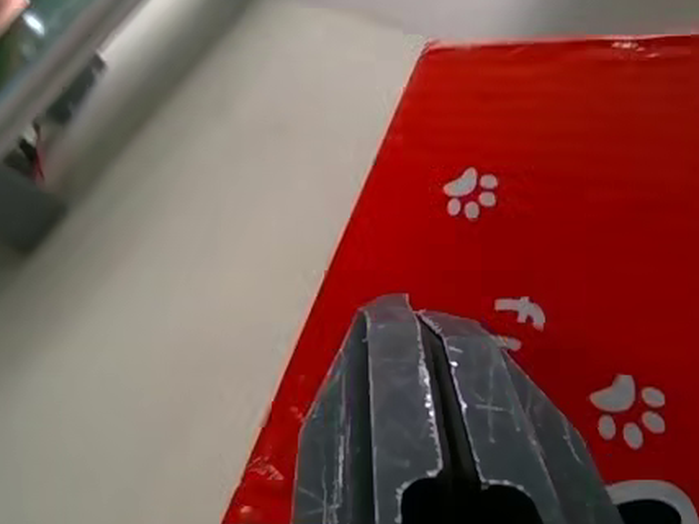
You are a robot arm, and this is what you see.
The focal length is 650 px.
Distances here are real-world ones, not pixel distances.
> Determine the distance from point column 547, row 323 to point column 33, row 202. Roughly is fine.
14 in
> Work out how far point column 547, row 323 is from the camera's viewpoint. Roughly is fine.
5 in
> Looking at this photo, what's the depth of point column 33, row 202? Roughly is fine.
15 in
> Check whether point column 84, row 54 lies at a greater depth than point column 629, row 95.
Yes
